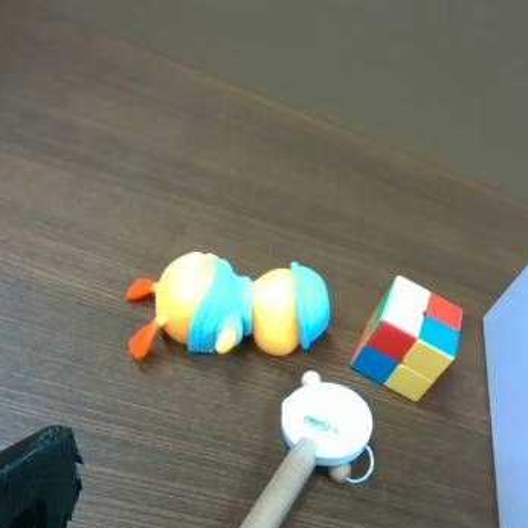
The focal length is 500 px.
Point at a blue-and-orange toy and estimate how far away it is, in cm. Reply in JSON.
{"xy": [215, 307], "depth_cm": 27.0}
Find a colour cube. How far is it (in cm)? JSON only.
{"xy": [409, 341], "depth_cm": 29.4}
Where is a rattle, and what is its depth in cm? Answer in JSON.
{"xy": [327, 420], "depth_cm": 27.0}
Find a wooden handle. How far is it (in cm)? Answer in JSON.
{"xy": [260, 524], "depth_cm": 22.0}
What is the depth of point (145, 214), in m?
0.365
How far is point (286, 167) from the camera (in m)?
0.489
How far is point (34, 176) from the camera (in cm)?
35.3
